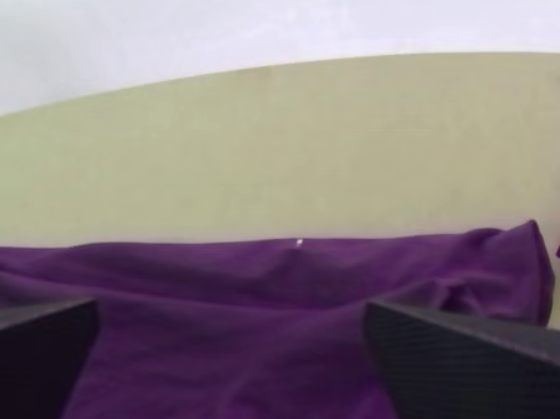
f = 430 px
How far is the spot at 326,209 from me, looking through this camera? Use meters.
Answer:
Looks like 0.319 meters.
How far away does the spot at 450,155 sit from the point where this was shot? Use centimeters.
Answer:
31.5 centimeters from the camera.
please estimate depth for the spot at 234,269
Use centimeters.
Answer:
It's roughly 28.2 centimeters from the lens.
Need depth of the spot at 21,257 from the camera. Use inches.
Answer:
Roughly 13.5 inches from the viewpoint.
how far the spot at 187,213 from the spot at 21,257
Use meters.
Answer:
About 0.165 meters, straight-line.
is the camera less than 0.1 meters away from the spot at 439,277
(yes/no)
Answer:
No.
